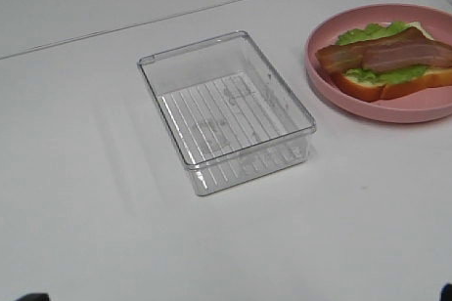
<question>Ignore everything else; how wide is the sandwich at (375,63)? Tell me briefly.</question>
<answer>14.4 centimetres</answer>
